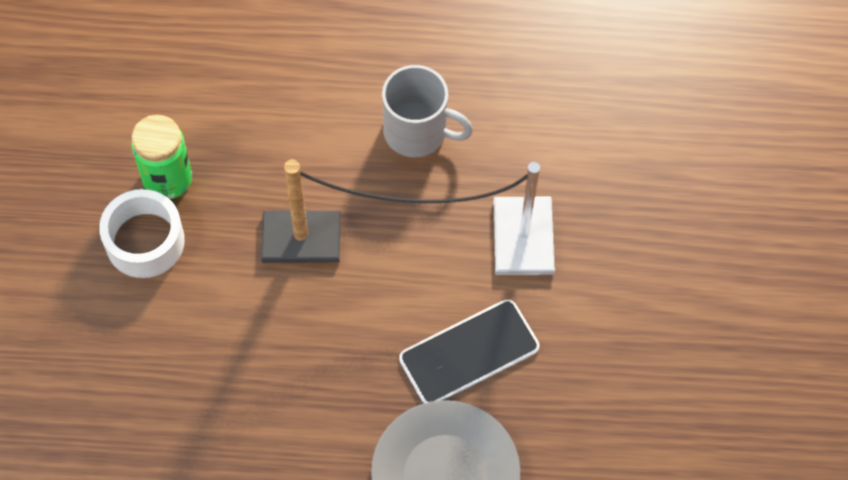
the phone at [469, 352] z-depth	202 cm
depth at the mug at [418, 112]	216 cm
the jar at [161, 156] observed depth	201 cm
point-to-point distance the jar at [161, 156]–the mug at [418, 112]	34 cm
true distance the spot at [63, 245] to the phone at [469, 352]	51 cm
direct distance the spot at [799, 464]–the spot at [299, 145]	72 cm
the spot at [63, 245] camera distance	208 cm
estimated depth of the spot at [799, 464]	198 cm
